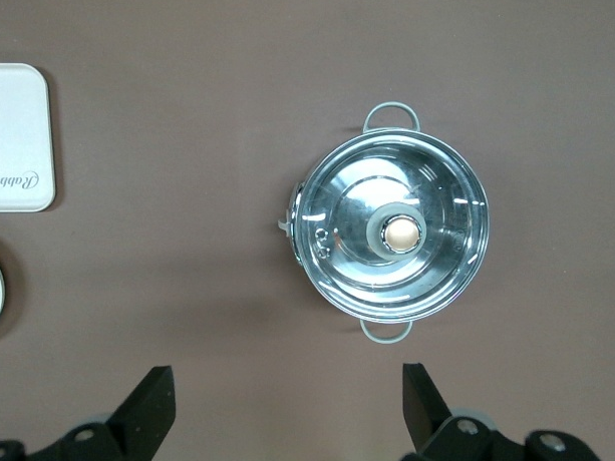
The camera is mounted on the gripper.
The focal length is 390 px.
- Looking at this photo, what's the depth of the spot at pixel [342, 147] in cm? Tell me briefly.
- 46.8 cm or so.
- Estimate how far from the lens the spot at pixel [479, 307] is. Answer in cm. Answer in a sentence.
- It's roughly 61.8 cm from the lens.
- For this photo, is the spot at pixel [305, 233] or the spot at pixel [365, 365] closer to the camera? Answer in a sentence.
- The spot at pixel [305, 233] is nearer.
- Estimate the distance between the camera and the spot at pixel [52, 195]. Answer in cm. Answer in a sentence.
- The spot at pixel [52, 195] sits about 60.2 cm away.
- Depth reading at the spot at pixel [105, 115] in cm? Answer in a sentence.
- Its depth is about 59.2 cm.
- Could you estimate how far the spot at pixel [350, 235] is from the camera in cm? Tell me briefly.
- 55.7 cm from the camera.
